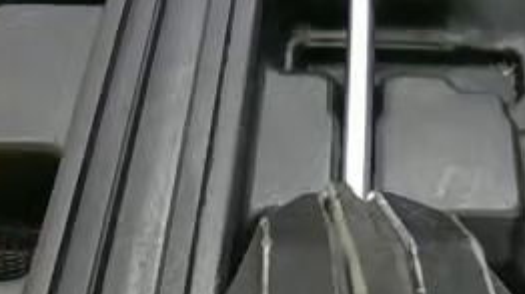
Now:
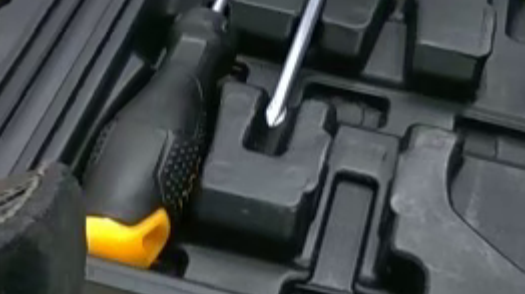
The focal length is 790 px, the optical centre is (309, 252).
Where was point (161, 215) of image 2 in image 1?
out of view
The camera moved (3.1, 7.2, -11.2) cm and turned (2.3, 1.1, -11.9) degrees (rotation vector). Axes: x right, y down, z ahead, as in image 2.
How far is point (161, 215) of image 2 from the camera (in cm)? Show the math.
Match in image 1: out of view, so can't triangulate
Estimated depth: about 18.1 cm
